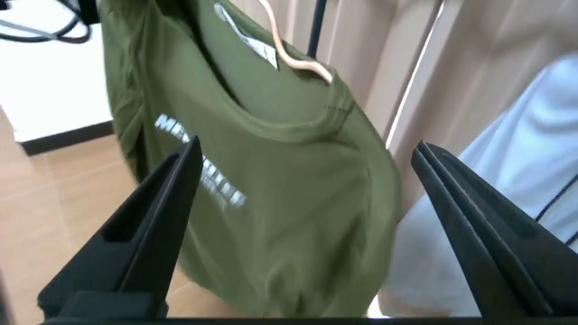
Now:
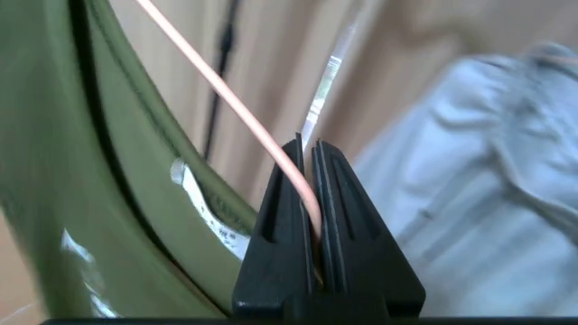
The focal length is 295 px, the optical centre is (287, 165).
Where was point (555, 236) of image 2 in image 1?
out of view
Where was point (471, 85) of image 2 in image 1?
[571, 83]
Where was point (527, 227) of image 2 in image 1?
out of view
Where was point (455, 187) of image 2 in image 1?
[562, 190]
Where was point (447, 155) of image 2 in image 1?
[548, 159]
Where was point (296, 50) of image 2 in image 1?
[371, 72]
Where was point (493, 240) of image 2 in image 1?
out of view
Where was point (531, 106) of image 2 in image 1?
out of view
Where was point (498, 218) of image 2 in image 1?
out of view
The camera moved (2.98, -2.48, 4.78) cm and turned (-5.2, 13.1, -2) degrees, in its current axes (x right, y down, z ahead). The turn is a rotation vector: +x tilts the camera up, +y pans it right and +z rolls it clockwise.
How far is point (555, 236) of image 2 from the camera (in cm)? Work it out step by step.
Same point in image 1: out of view, so can't triangulate
Depth ≈ 28.9 cm
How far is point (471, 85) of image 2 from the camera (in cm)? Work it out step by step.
Same point in image 1: (571, 83)
Lens distortion: small
Without the rotation = (571, 83) rotated by (5.2, -13.1, 2) degrees = (470, 77)
Parallax in y = 77 − 85 = -8 px, too small to triangulate
Depth ≈ 41.5 cm
